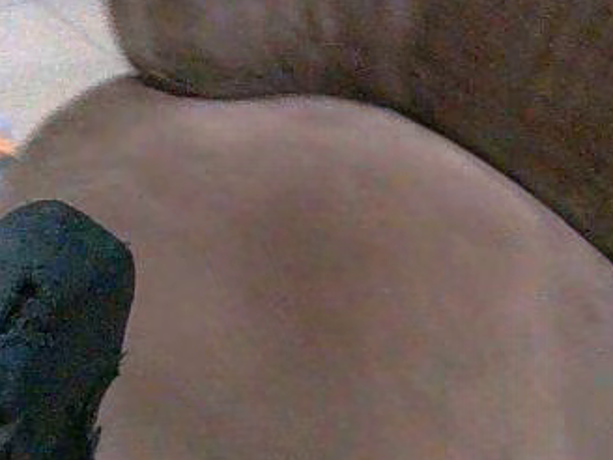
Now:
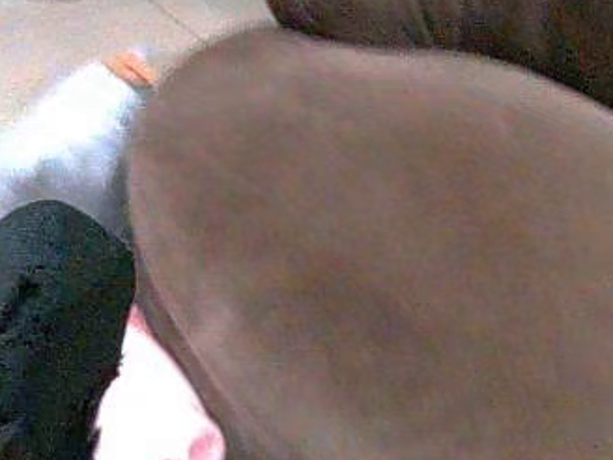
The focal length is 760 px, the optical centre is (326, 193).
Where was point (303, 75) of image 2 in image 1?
[154, 149]
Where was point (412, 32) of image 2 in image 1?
[271, 82]
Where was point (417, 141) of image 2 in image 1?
[261, 223]
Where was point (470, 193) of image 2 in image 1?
[307, 281]
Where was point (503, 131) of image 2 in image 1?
[350, 197]
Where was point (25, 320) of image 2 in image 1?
on the gripper
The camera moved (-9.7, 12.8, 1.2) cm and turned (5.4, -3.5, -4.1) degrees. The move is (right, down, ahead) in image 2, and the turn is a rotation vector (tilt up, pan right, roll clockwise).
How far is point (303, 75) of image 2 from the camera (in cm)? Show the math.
Same point in image 1: (154, 149)
Lens distortion: small
Without the rotation = (154, 149) rotated by (-5.4, 3.5, 4.1) degrees = (203, 210)
Disparity in y = 210 − 75 = 135 px
Pixels from centre = 210 − 193 = 17 px
Depth = (focal length × move down − pixels from centre × move ahead) ÷ disparity = (760 × 12.8 − 17 × 1.2) ÷ 135 = (9728 − 20.4) ÷ 135 = 9707.6 ÷ 135 = 71.9 cm
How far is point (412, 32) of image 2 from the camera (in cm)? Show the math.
Same point in image 1: (271, 82)
Lens distortion: small
Without the rotation = (271, 82) rotated by (-5.4, 3.5, 4.1) degrees = (323, 153)
Disparity in y = 153 − 32 = 121 px
Pixels from centre = 153 − 193 = -40 px
Depth = (focal length × move down − pixels from centre × move ahead) ÷ disparity = (760 × 12.8 − (-40) × 1.2) ÷ 121 = (9728 − (-48)) ÷ 121 = 9776 ÷ 121 = 80.8 cm
